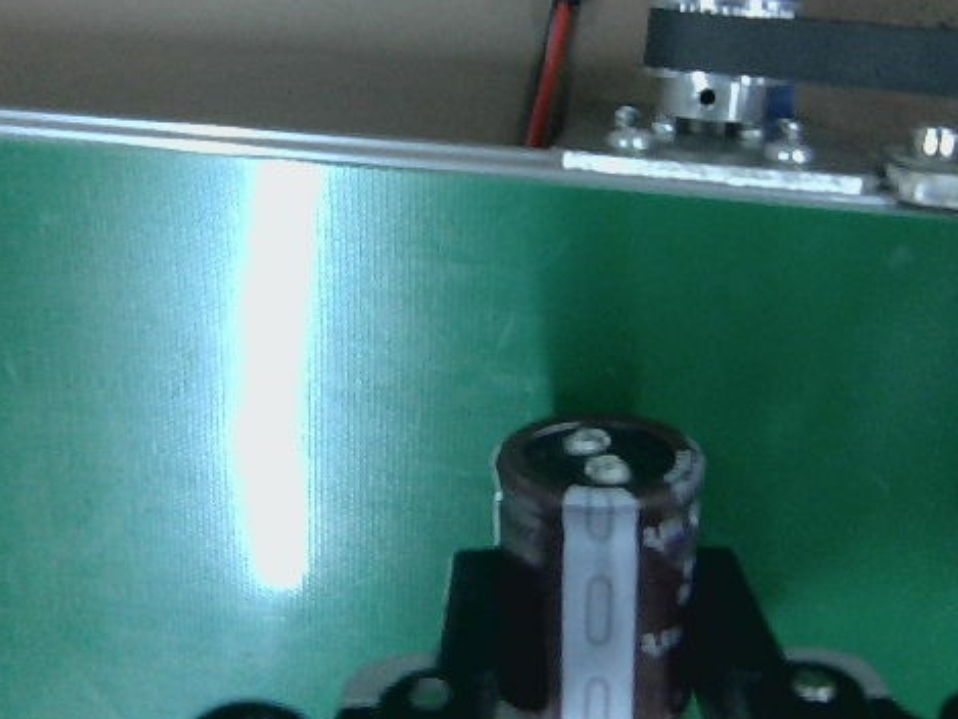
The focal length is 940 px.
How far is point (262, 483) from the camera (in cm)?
16.7
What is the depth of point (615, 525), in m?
0.126
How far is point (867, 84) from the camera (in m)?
0.152
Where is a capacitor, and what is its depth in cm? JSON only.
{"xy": [595, 491], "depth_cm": 12.8}
